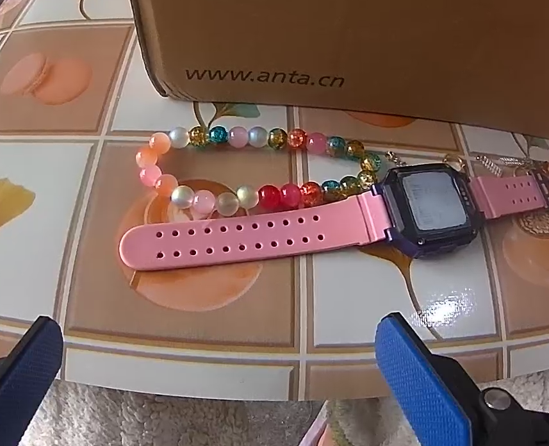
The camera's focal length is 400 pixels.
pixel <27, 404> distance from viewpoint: 7.6 cm
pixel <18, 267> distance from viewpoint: 14.6 cm
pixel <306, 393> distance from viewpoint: 14.1 cm
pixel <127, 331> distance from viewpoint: 14.3 cm
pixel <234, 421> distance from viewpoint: 19.0 cm
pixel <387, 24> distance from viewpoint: 15.0 cm
